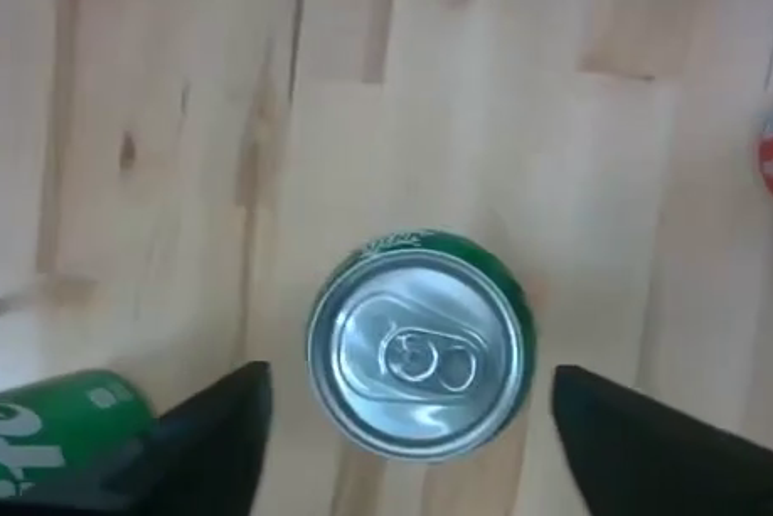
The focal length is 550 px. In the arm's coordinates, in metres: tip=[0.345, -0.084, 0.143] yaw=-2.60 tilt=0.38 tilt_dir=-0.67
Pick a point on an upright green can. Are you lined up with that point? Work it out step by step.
Upright green can: pixel (421, 363)
Where the gripper would land: (419, 368)
Gap right in the picture ≈ 0.001 m
Gap up in the picture ≈ 0.001 m
Picture right, in the arm's axes = (cos(yaw), sin(yaw)) = (cos(-2.60), sin(-2.60)) = (-0.857, -0.516)
Picture up, in the arm's axes = (-sin(yaw), cos(yaw)) = (0.516, -0.857)
Move = gap right × picture right + gap up × picture up = 0.001 × (-0.857, -0.516) + 0.001 × (0.516, -0.857) = (0.000, -0.001) m
New position = tip + move = (0.345, -0.084) + (0.000, -0.001) = (0.345, -0.085) m
Length of the move = √(0.000² + (-0.001)²) = 0.001 m
Lined up (within 0.02 m)? 0.001 < 0.02, so yes
